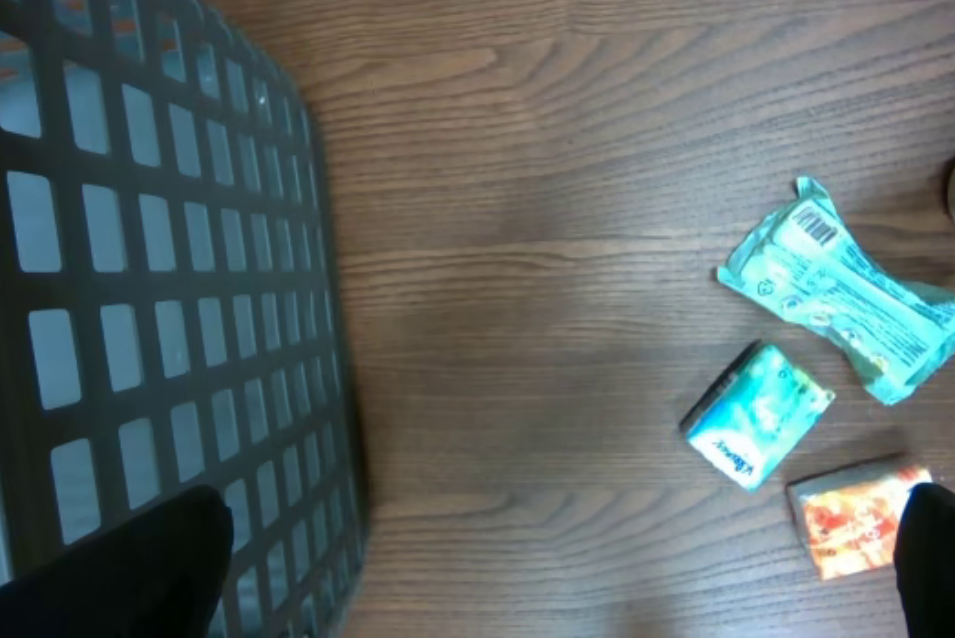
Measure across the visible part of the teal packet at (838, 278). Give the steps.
Actual size ≈ 12.4 cm
Edges: (762, 222), (947, 359)
Size in pixels = √((947 − 762)² + (359 − 222)²) = 230 px
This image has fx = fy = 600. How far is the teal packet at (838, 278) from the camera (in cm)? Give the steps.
Distance from the camera = focal length × actual size ÷ size in pixels = 600 × 12.4 ÷ 230 = 32.3 cm
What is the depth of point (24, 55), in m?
0.15
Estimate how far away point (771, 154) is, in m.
0.35
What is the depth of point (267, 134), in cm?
29.0
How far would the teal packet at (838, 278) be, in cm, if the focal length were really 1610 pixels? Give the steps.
Distance from the camera = focal length × actual size ÷ size in pixels = 1610 × 12.4 ÷ 230 = 86.8 cm
